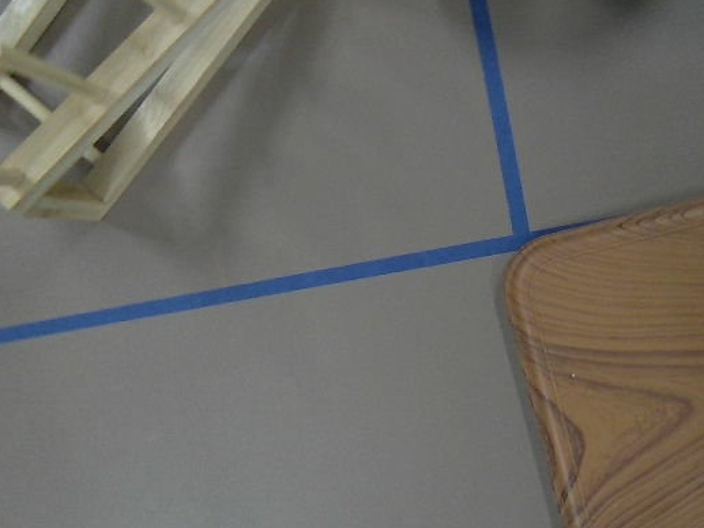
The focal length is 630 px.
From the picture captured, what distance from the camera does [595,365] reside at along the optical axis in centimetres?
36.7

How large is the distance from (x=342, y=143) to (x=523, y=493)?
0.241 m

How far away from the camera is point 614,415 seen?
367 mm

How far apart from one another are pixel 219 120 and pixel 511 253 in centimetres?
19.5

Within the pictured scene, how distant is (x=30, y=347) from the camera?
0.411 metres

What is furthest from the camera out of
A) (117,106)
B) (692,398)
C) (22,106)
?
(22,106)

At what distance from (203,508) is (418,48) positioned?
1.039 ft

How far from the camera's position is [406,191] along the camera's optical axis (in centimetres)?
38.3

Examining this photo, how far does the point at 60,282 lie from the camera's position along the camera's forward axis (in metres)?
0.407

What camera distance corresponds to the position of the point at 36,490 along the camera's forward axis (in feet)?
1.365

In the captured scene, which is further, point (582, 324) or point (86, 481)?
point (86, 481)

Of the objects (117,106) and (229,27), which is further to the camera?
(229,27)

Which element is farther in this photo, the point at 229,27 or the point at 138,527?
the point at 138,527

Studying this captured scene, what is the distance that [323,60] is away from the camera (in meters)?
0.383

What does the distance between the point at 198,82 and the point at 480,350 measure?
23.5 cm

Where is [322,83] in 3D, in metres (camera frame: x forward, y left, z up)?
(0.384, 0.018, 0.109)

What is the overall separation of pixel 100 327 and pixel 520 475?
0.279 metres

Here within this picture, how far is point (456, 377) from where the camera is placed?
15.19 inches

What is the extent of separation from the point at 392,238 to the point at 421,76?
98 millimetres

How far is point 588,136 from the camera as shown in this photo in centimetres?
37.1

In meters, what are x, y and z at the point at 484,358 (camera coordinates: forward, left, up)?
(0.383, -0.080, -0.058)

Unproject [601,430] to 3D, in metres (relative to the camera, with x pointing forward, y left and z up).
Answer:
(0.368, -0.146, -0.098)

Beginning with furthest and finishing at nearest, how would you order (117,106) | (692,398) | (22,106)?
(22,106) > (692,398) > (117,106)
